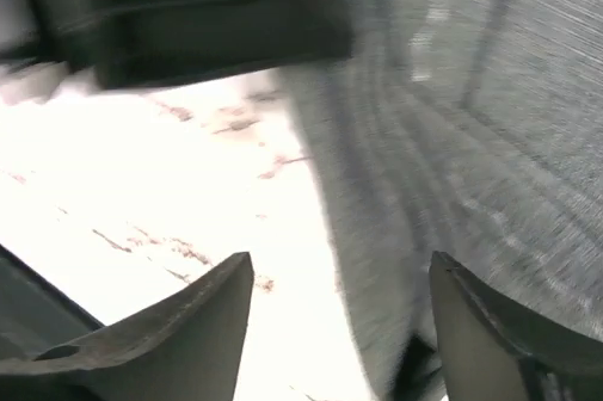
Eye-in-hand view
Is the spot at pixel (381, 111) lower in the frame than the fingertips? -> no
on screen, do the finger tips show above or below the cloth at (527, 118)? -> below
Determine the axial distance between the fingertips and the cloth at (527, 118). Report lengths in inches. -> 2.0
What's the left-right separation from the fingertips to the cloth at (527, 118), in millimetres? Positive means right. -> 67
